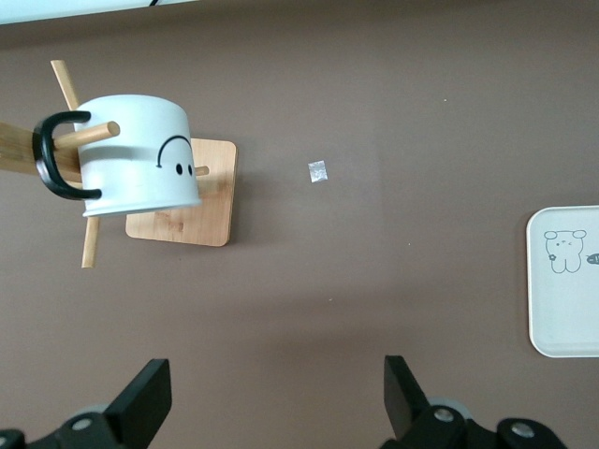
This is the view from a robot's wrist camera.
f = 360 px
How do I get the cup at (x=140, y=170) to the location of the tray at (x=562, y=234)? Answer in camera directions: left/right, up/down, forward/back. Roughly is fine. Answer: Right: 20 inches, down: 2 inches and forward: 10 inches
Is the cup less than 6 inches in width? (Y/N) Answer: Y
